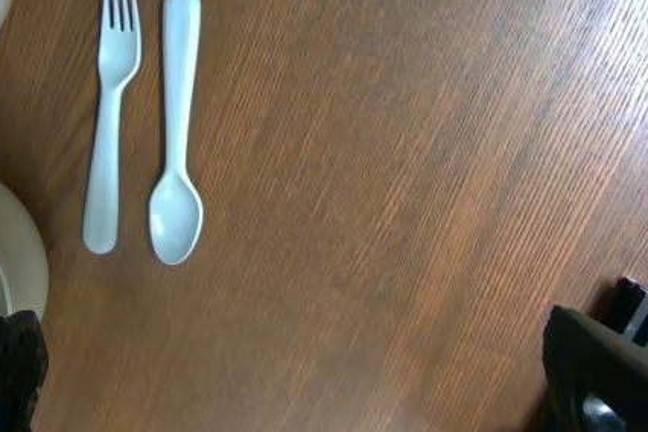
Prompt: Which way is the fork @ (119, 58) from the fingertips, left or right, and how far?
1) left by 96mm 2) right by 96mm
Response: 1) left by 96mm

Prompt: I need to line up with the white spoon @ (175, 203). How far sideways?
1) right by 64mm 2) left by 64mm
Response: 2) left by 64mm

Prompt: Quick check: fingertips to the fork, along the approach axis, how far?
1) 448mm 2) 213mm
Response: 2) 213mm

